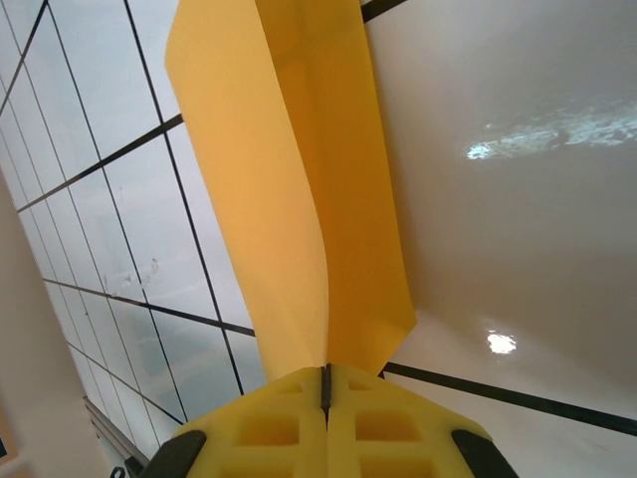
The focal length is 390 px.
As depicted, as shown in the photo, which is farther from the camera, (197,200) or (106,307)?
(106,307)

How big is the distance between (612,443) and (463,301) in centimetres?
4.3

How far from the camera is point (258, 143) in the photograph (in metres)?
0.111

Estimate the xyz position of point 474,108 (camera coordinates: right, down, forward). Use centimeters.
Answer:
(3.4, -2.9, 8.4)

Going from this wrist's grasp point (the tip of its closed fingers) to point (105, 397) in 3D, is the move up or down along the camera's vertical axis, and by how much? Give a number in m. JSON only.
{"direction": "down", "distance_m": 0.167}

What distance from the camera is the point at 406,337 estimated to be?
117mm

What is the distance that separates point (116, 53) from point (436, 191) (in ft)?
0.589

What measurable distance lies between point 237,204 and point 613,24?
107mm

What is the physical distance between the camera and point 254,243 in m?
0.133

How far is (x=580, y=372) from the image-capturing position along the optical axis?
85 millimetres

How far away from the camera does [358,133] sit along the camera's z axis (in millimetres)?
92

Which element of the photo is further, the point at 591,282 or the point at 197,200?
the point at 197,200

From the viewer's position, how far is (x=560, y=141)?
75mm

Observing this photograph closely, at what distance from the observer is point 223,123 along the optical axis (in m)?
0.124

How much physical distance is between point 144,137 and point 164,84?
0.129 ft

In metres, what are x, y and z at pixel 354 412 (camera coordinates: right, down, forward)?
(0.006, 0.030, 0.069)

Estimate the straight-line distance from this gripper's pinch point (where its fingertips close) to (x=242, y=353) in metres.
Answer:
0.111

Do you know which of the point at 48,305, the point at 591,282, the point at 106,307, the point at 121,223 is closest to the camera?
the point at 591,282

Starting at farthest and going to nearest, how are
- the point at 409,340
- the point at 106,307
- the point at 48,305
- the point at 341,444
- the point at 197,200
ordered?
the point at 48,305
the point at 106,307
the point at 197,200
the point at 409,340
the point at 341,444

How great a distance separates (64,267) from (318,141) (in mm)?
446

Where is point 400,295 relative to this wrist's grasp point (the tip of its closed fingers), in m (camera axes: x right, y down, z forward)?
(0.020, -0.020, 0.013)

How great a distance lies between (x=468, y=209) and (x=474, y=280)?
18mm

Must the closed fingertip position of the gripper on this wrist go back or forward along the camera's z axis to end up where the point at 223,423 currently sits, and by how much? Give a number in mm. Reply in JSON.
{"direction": "back", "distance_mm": 28}

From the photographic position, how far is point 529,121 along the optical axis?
78mm

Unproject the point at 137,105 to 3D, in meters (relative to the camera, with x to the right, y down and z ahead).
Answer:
(-0.089, -0.068, 0.194)

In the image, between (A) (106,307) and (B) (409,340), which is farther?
(A) (106,307)

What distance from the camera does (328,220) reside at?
0.315 ft
